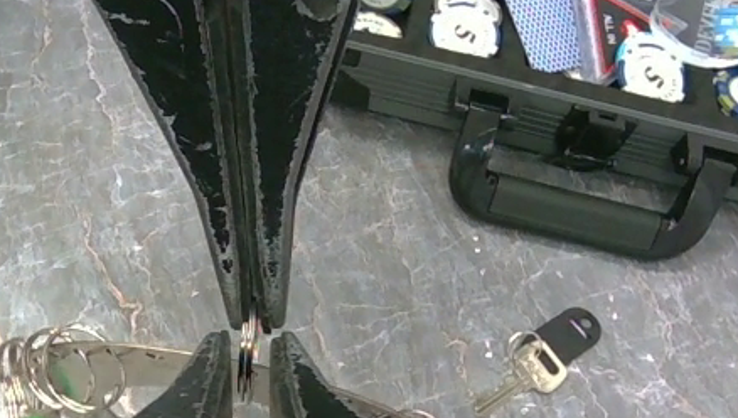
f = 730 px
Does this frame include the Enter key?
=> no
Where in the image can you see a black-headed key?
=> (541, 351)
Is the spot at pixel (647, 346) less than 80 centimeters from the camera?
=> yes
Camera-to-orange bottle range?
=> not visible
